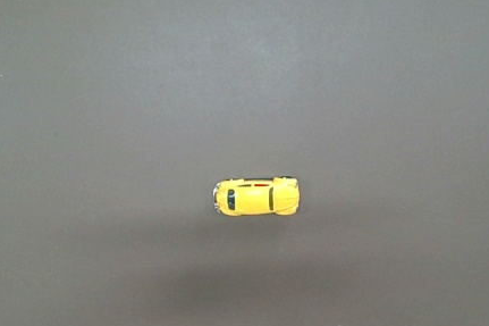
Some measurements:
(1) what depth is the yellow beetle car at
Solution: ~0.548 meters
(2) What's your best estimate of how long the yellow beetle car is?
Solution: ~0.108 meters
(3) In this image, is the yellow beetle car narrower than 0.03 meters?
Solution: no
